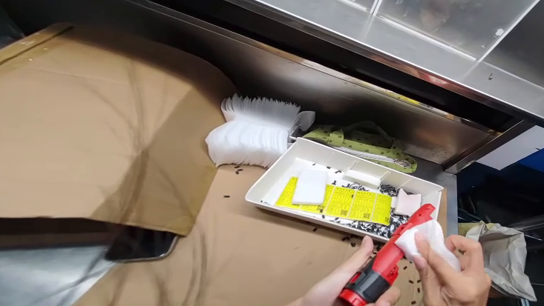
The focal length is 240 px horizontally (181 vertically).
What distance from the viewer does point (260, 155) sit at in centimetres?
58.0

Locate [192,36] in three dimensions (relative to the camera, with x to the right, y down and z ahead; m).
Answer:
(-0.154, -0.330, 0.649)

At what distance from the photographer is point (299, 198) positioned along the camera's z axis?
57.0 cm

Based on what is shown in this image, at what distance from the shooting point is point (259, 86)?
0.673 meters

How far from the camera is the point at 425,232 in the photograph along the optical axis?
0.234m

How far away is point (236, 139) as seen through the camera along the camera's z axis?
0.572 metres

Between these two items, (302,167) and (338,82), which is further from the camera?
(302,167)

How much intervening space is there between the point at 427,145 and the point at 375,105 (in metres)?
0.241

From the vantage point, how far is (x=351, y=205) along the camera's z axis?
557mm

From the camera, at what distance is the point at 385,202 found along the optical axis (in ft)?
1.810

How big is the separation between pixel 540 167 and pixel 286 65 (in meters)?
0.824

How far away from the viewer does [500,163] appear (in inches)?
20.82

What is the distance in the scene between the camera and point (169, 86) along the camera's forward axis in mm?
572

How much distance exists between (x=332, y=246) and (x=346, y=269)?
0.937 ft

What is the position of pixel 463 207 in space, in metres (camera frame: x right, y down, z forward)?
(1.060, 0.466, 1.182)

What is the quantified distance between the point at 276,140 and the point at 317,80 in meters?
0.201

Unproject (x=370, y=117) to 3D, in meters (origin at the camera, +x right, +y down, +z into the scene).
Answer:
(0.243, -0.128, 0.639)

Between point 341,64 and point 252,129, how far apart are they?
0.275 meters

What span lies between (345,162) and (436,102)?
30.8cm
